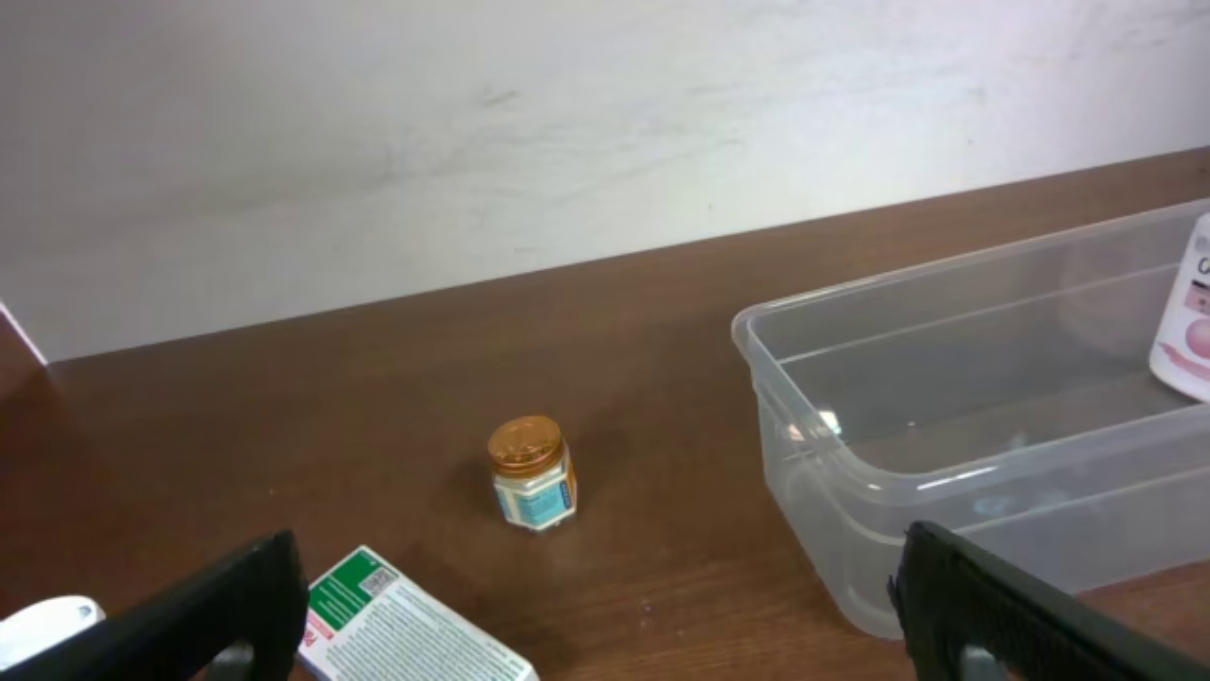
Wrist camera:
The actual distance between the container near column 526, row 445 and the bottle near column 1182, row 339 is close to 348 mm.
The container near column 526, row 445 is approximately 40 mm in width.
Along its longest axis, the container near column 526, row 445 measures 61 mm.
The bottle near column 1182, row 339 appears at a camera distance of 319 mm.
